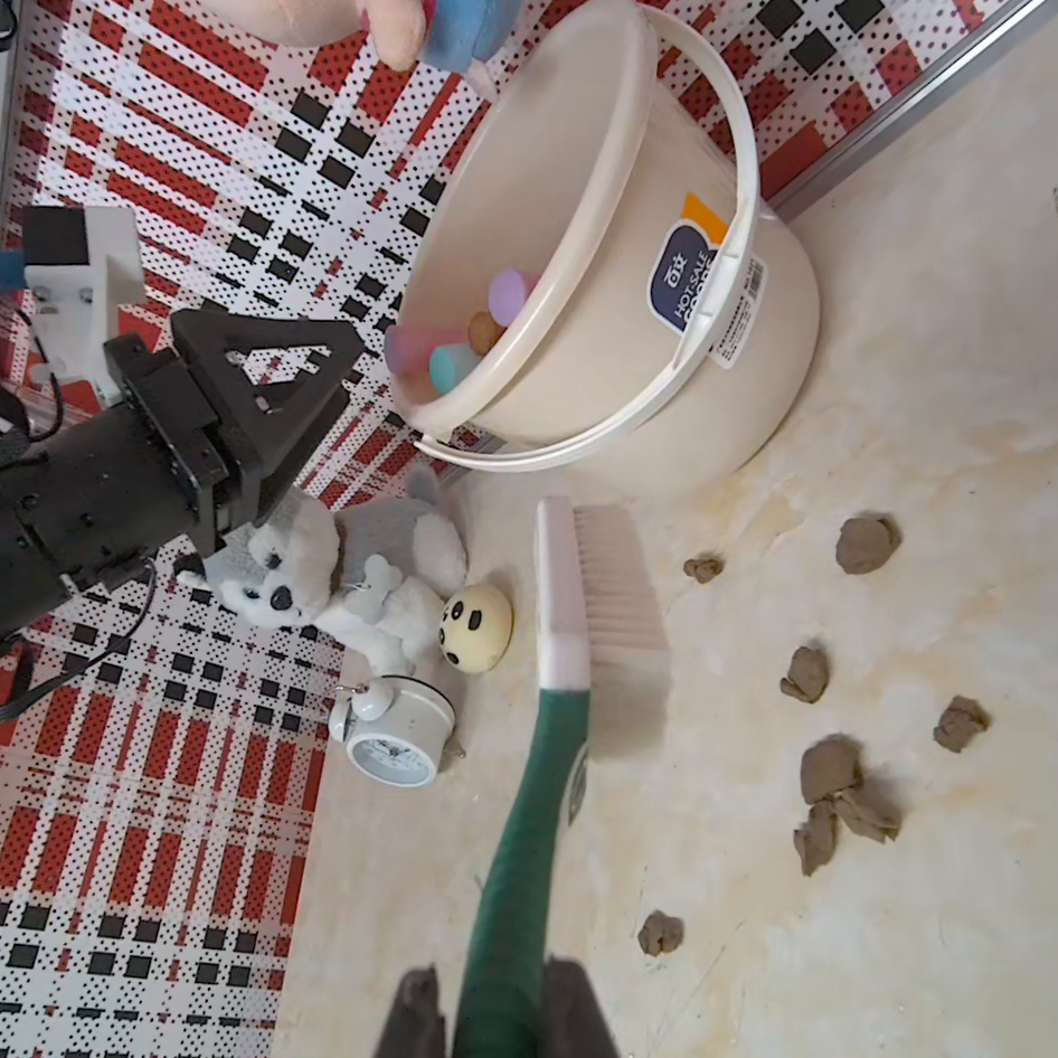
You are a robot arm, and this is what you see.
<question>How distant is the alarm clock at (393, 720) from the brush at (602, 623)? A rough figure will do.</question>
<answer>17in</answer>
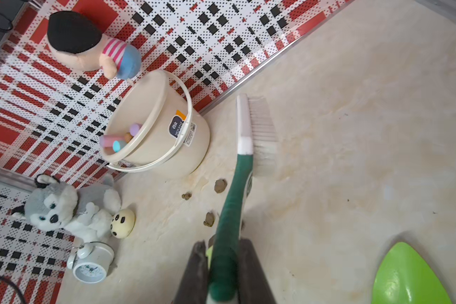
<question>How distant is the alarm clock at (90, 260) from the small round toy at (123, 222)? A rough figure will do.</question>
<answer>4in</answer>
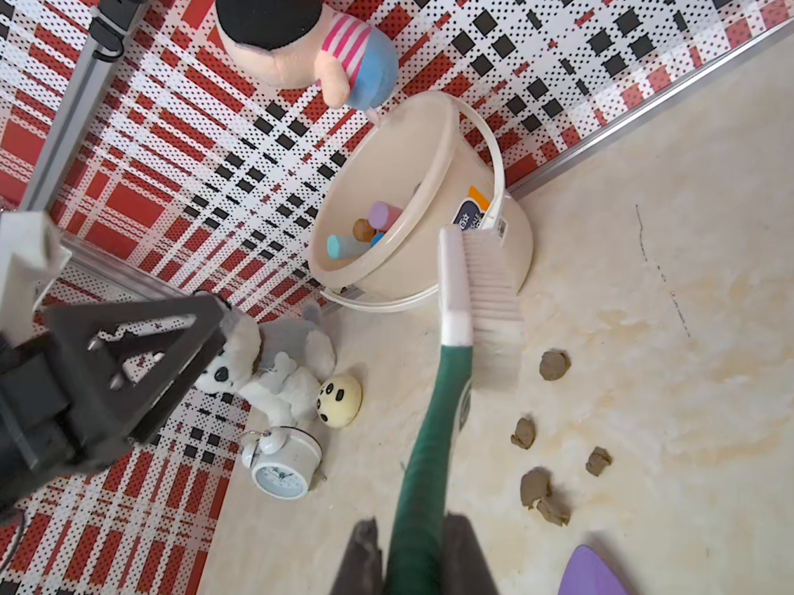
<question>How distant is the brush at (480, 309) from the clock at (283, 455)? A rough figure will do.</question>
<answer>20in</answer>
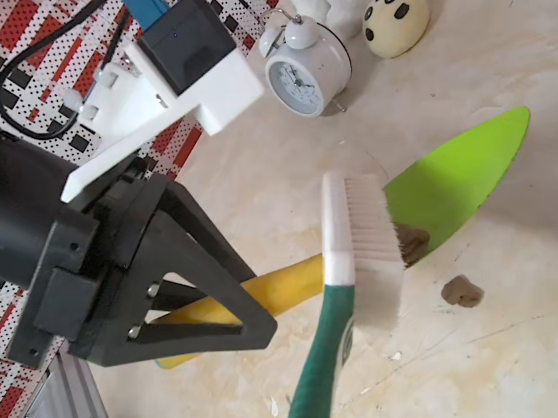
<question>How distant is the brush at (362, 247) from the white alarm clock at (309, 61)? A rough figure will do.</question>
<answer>12in</answer>
